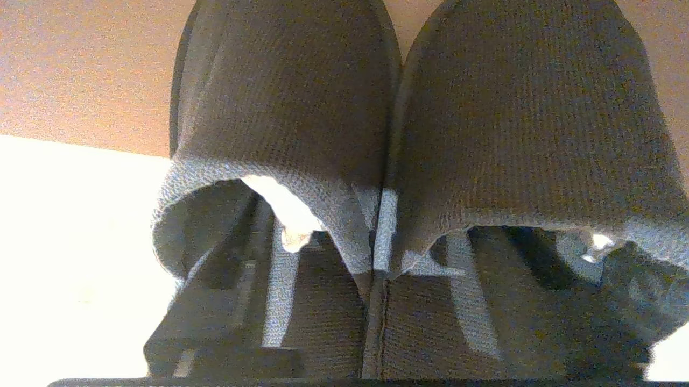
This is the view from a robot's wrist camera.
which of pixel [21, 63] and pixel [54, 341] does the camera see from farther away pixel [54, 341]
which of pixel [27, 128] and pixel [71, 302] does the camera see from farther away pixel [71, 302]
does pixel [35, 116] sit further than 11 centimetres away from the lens yes
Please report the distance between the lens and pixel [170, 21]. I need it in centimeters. Close to 16.1 centimetres.
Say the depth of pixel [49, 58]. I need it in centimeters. That's 16.1 centimetres.
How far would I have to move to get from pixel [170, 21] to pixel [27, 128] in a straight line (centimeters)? Looks like 8.2 centimetres.
